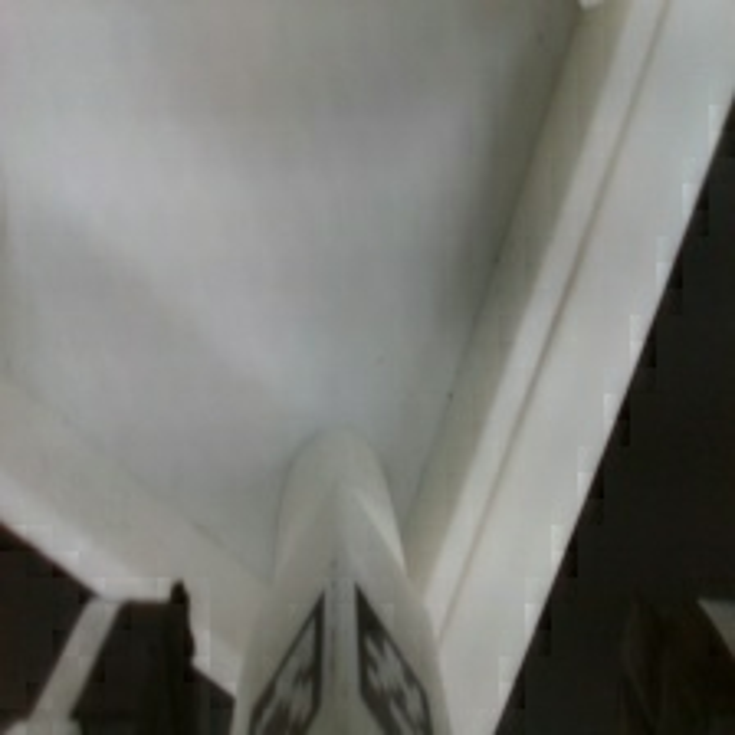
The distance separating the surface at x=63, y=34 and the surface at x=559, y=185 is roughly 12 centimeters.
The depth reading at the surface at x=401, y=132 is 14 centimeters.
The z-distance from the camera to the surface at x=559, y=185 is 12 centimeters.
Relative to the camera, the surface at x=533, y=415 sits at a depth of 13 centimeters.
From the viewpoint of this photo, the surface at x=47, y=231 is 13 centimeters away.
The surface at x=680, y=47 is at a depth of 12 centimeters.
